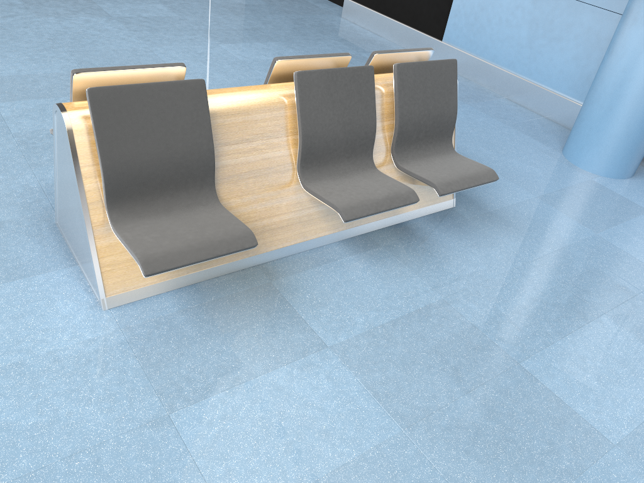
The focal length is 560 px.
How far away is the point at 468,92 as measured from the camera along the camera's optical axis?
223 inches

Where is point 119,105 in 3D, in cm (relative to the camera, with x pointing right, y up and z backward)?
(-80, 54, -221)

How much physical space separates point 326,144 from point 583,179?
252 centimetres

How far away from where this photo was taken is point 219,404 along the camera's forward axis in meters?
2.12

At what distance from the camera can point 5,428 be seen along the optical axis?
1.91 meters

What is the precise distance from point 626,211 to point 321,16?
4.82 metres

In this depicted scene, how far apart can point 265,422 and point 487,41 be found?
4.97 meters

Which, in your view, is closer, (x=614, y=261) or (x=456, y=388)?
(x=456, y=388)

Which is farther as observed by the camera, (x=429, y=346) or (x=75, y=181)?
(x=429, y=346)

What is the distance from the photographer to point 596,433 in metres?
2.29

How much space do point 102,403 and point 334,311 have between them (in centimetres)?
109

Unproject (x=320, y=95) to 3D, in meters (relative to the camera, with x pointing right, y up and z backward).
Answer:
(-0.01, 0.72, -2.76)

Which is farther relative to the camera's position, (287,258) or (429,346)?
(287,258)

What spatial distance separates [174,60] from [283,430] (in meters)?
4.03

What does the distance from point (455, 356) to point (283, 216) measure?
109cm

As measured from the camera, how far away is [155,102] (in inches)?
90.1

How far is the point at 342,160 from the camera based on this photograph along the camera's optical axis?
297cm

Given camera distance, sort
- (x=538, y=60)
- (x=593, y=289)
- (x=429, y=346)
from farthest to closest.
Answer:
(x=538, y=60) > (x=593, y=289) > (x=429, y=346)

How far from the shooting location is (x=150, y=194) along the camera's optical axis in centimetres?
239

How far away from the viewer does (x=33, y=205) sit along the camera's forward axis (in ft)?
9.73

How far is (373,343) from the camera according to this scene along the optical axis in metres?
2.52

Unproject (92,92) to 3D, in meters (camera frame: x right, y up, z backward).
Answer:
(-0.88, 0.57, -2.14)

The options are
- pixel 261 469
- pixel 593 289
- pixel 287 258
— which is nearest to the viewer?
pixel 261 469
